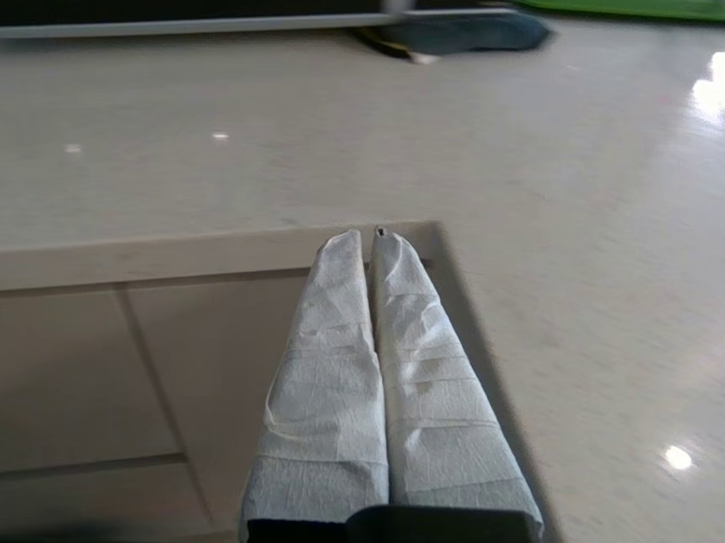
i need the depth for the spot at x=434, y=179 about 39.5 cm
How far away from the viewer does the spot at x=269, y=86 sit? about 45.2 cm
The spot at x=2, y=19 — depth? about 40.6 cm
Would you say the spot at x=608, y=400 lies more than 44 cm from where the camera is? no
